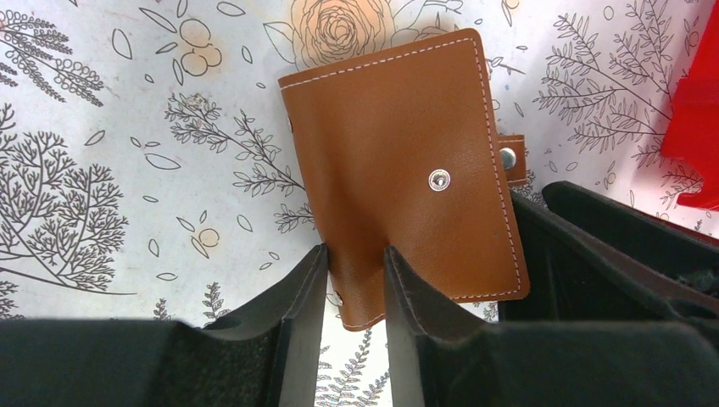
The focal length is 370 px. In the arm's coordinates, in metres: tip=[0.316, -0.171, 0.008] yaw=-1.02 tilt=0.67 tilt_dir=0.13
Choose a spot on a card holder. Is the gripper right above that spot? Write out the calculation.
Card holder: at (398, 143)
Spot straight below the gripper: (356, 253)
Offset right in the image: about 0.013 m
Offset up in the image: about 0.045 m
Image right, in the arm's axes = (cos(yaw), sin(yaw)) = (cos(-1.02), sin(-1.02)) = (0.523, -0.852)
Image up, in the arm's axes = (-sin(yaw), cos(yaw)) = (0.852, 0.523)
Move = offset right * image right + offset up * image up = 0.013 * (0.523, -0.852) + 0.045 * (0.852, 0.523) = (0.045, 0.012) m
Target = tip + move = (0.316, -0.171) + (0.045, 0.012) = (0.361, -0.159) m
Distance to move = sqrt(0.045^2 + 0.012^2) = 0.047 m
Lined up (within 0.02 m)? 0.047 >= 0.02, so no
